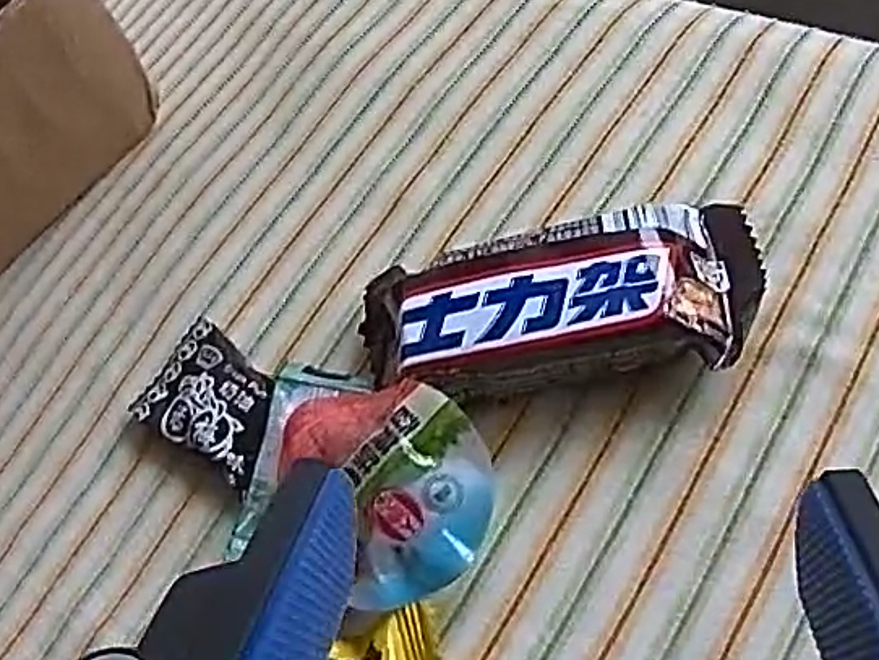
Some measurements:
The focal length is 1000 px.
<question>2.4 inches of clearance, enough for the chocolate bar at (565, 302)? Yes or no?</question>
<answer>Yes.</answer>
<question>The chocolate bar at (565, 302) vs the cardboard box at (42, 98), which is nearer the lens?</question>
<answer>chocolate bar</answer>
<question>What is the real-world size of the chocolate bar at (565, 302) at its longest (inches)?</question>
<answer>3.2</answer>
